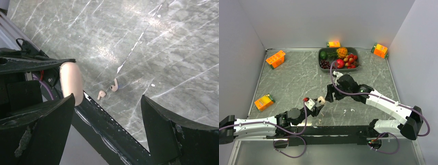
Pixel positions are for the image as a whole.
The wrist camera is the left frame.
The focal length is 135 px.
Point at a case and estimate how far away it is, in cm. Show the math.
Position in the image: (72, 83)
Endpoints: (61, 85), (82, 83)
Size in pixels = √((82 - 61)² + (85 - 83)²) = 21 px
Real size ≈ 2.4 cm
Depth = focal length × real size / size in pixels = 135 × 2.4 / 21 = 15.4 cm
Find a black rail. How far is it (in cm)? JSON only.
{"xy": [113, 127], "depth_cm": 35.3}
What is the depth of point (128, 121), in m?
0.33
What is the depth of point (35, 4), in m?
0.43
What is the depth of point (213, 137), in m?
0.04
